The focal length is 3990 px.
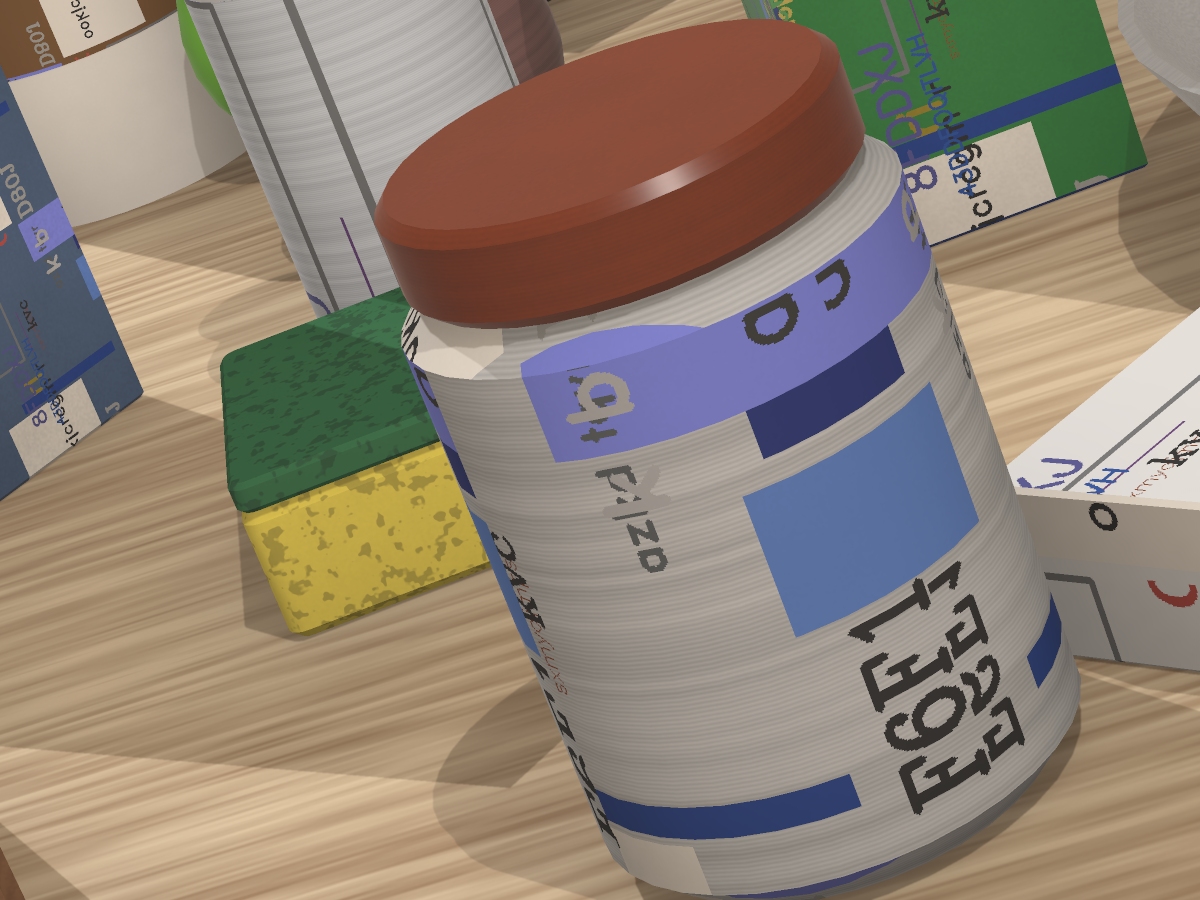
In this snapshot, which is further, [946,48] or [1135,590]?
[946,48]

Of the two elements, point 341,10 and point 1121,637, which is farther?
point 341,10

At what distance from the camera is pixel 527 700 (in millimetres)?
652

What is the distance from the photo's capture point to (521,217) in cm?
52.2

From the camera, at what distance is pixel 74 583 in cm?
77.1

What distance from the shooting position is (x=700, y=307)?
521mm

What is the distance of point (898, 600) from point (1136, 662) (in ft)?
0.205

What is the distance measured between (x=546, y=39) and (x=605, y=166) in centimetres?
34.0

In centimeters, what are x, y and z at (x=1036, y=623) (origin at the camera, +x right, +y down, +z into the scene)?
(6.1, 2.4, 56.1)

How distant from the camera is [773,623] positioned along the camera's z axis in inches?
21.11

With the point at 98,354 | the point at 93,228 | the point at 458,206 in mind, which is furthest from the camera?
the point at 93,228

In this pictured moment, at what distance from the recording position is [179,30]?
0.978m

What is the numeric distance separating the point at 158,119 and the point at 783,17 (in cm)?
26.9

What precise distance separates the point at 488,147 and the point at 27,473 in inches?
11.80

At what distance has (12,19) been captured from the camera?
96.4cm

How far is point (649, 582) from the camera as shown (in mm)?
536

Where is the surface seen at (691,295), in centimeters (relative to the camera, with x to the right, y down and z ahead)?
(1.2, -2.0, 52.2)
